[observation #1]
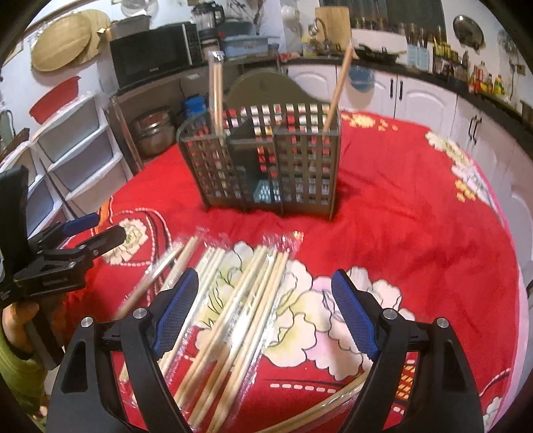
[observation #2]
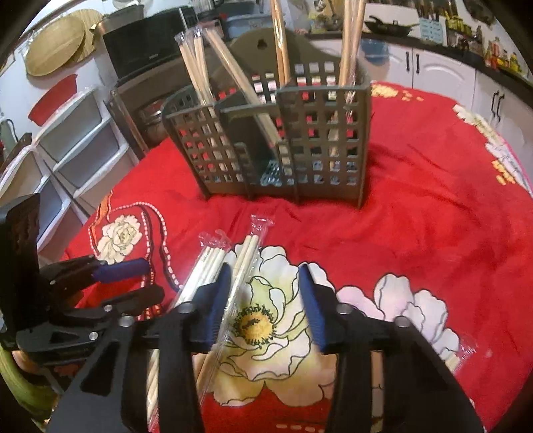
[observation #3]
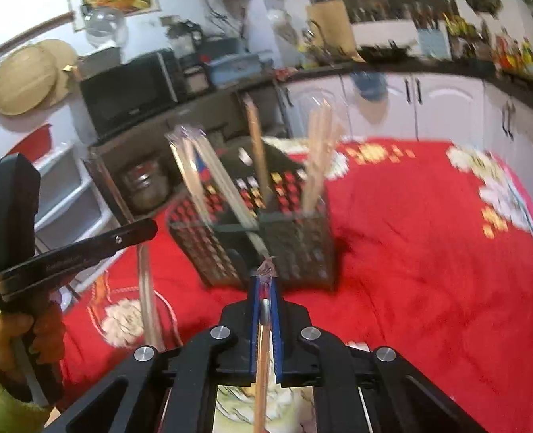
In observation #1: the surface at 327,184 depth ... 207 millimeters
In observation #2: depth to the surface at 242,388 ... 100 millimeters
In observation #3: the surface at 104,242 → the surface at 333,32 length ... 1978 millimeters
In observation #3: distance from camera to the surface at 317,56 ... 1496 millimeters
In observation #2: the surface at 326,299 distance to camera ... 88 millimeters
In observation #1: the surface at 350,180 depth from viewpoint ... 269 millimeters
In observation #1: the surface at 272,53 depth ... 1159 millimeters
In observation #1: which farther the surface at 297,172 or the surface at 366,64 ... the surface at 366,64
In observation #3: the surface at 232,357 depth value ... 66 millimeters
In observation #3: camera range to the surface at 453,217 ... 275 millimeters
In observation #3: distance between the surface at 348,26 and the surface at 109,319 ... 2051 millimeters
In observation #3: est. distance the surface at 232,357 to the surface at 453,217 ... 353 millimeters
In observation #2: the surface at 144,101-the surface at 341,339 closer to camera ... the surface at 341,339
